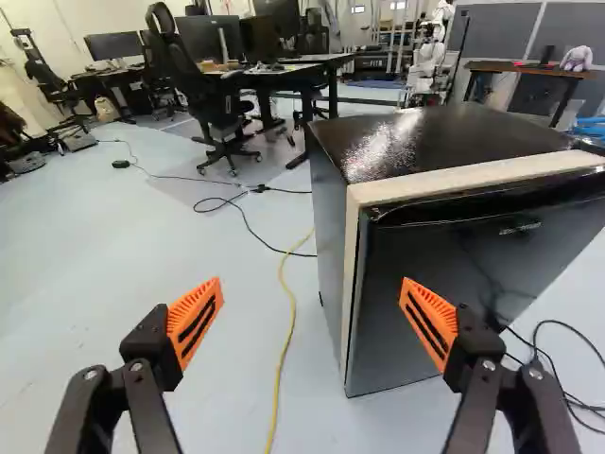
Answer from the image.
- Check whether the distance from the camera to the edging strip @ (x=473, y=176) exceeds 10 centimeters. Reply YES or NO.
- YES
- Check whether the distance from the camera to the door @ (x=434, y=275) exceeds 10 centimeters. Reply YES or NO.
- YES
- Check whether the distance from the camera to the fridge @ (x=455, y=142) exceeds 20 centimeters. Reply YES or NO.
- YES
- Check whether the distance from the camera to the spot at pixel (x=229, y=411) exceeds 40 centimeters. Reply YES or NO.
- YES
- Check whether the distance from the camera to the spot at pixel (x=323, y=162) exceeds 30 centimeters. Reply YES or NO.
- YES
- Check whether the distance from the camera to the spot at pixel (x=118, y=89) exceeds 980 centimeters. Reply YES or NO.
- NO
